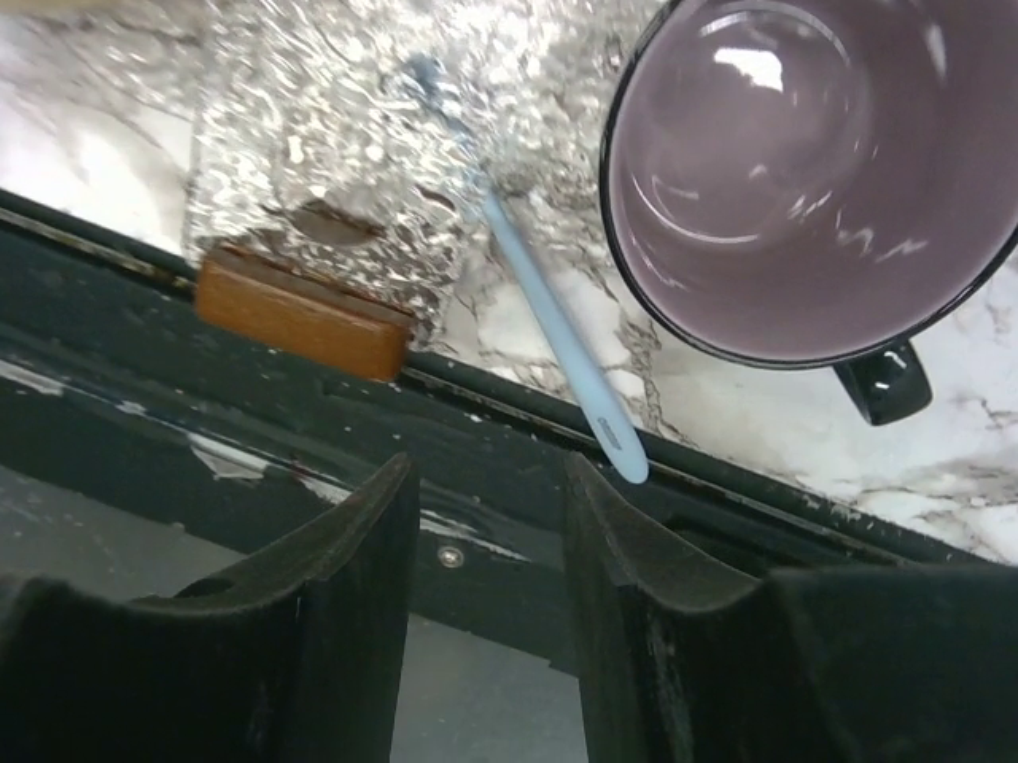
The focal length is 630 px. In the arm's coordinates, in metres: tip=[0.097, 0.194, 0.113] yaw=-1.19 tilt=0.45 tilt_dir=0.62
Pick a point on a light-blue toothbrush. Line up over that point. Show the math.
Light-blue toothbrush: at (598, 401)
Going straight down, the gripper lands at: (530, 324)
Error right in the picture: about 0.027 m
Error up in the picture: about -0.030 m
Picture right, in the arm's axes = (cos(yaw), sin(yaw)) = (cos(-1.19), sin(-1.19)) = (0.372, -0.928)
Picture up, in the arm's axes = (-sin(yaw), cos(yaw)) = (0.928, 0.372)
Move = error right * picture right + error up * picture up = 0.027 * (0.372, -0.928) + (-0.030) * (0.928, 0.372) = (-0.018, -0.036) m
Goal = tip + move = (0.097, 0.194) + (-0.018, -0.036) = (0.079, 0.158) m
Length of the move = sqrt((-0.018)^2 + (-0.036)^2) = 0.040 m
Lined up already (within 0.02 m)? 0.040 >= 0.02, so no
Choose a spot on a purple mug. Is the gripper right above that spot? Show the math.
Purple mug: at (812, 154)
Going straight down, the gripper lands at: (530, 324)
Error right in the picture: about 0.093 m
Error up in the picture: about 0.062 m
Picture right, in the arm's axes = (cos(yaw), sin(yaw)) = (cos(-1.19), sin(-1.19)) = (0.372, -0.928)
Picture up, in the arm's axes = (-sin(yaw), cos(yaw)) = (0.928, 0.372)
Move = error right * picture right + error up * picture up = 0.093 * (0.372, -0.928) + 0.062 * (0.928, 0.372) = (0.092, -0.063) m
Goal = tip + move = (0.097, 0.194) + (0.092, -0.063) = (0.189, 0.131) m
Length of the move = sqrt(0.092^2 + (-0.063)^2) = 0.112 m
Lined up (within 0.02 m)? 0.112 >= 0.02, so no
